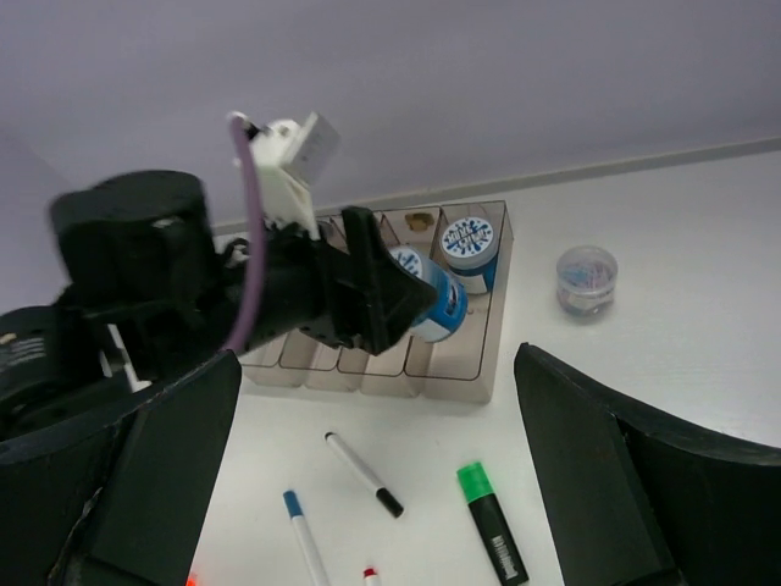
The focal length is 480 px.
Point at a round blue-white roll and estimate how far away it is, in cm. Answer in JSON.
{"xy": [470, 238], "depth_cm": 53.4}
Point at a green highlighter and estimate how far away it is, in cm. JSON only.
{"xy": [476, 485], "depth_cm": 44.0}
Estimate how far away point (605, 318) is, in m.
0.504
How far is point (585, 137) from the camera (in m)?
0.617
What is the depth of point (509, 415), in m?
0.481
